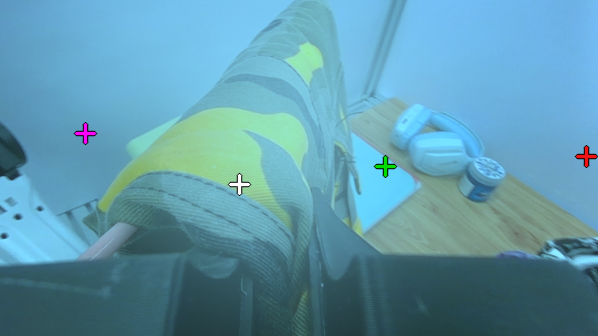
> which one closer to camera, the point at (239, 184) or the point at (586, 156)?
The point at (239, 184).
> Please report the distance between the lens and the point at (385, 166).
77.7 cm.
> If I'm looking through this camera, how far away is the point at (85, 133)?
54.5 cm.
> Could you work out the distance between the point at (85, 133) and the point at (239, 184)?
54.8 cm.
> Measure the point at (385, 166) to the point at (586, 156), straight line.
38.0 cm.
